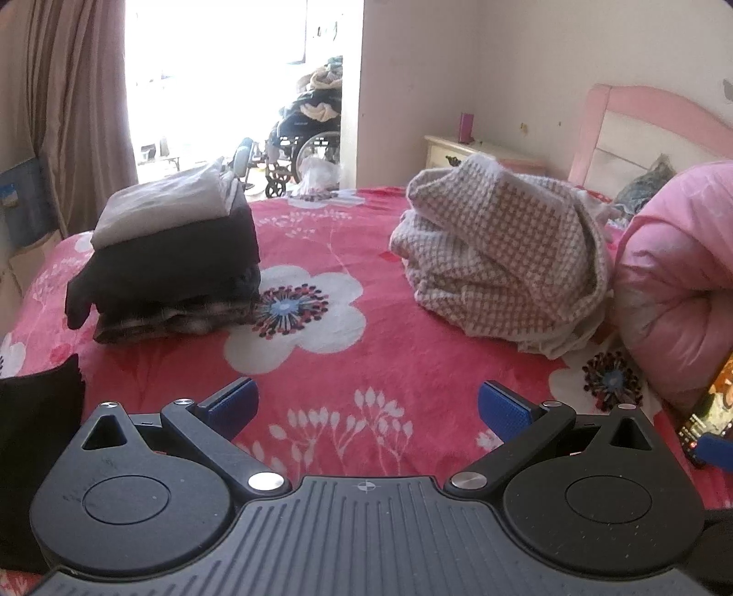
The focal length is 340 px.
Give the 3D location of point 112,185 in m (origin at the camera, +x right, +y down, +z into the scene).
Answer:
(-1.203, -0.543, 1.206)

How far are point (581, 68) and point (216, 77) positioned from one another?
9.278ft

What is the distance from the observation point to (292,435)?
0.304 m

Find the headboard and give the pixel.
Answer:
(651,129)

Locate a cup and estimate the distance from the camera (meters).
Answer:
[466, 127], 1.481 meters

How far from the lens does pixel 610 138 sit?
101.8cm

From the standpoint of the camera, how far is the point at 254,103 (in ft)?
8.575

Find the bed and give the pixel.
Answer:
[367,367]

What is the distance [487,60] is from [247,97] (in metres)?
2.106

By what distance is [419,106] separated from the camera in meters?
1.646

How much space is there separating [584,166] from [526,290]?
1.201 metres

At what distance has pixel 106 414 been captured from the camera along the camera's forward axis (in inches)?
2.91

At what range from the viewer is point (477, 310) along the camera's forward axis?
432mm

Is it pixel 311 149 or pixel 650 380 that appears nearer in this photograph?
pixel 650 380

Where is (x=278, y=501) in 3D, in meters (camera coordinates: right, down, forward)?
(-0.017, 0.038, 0.056)

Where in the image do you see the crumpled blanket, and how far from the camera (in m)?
(500,257), 0.405 m

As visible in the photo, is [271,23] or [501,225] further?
[271,23]

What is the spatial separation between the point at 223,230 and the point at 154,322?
0.153 meters

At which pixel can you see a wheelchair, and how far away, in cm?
(303,138), 199.3 cm

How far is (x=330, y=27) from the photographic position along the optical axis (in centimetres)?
214.5

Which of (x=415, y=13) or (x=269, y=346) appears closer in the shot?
(x=269, y=346)

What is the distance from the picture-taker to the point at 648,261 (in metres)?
0.324

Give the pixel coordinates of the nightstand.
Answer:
[463, 151]
